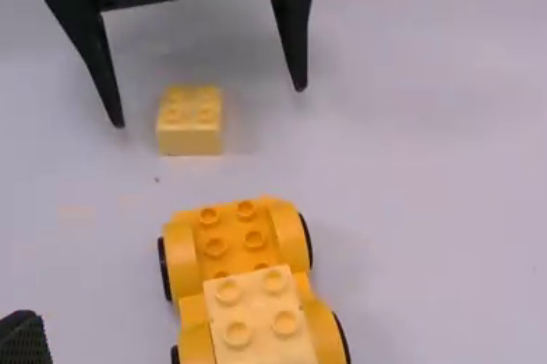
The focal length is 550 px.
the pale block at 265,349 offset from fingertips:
left: 0.6 inches / down: 2.6 inches / forward: 2.3 inches
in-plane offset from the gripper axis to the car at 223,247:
left: 1.3 inches / down: 2.5 inches
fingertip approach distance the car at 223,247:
4.3 inches
